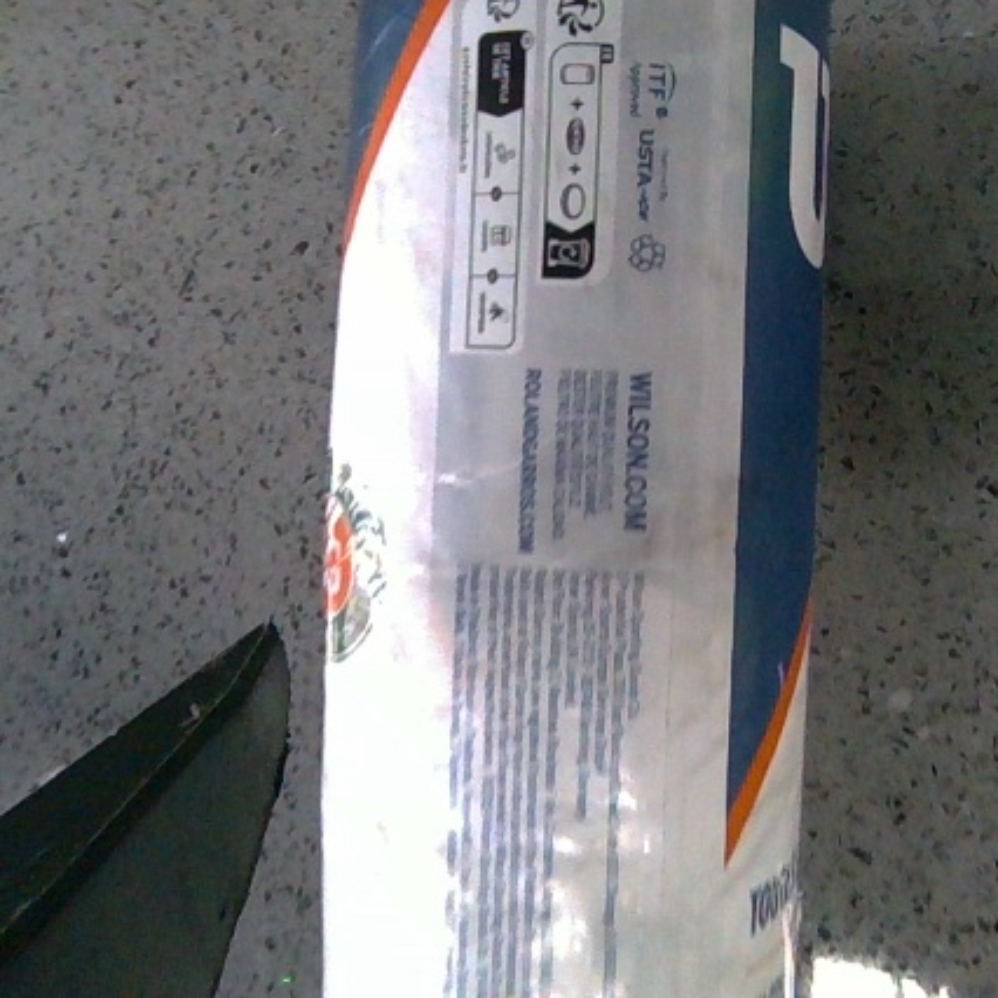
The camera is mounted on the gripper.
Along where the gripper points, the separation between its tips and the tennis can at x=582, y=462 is 1.3 centimetres.
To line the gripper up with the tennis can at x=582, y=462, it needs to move 0.8 centimetres to the left.
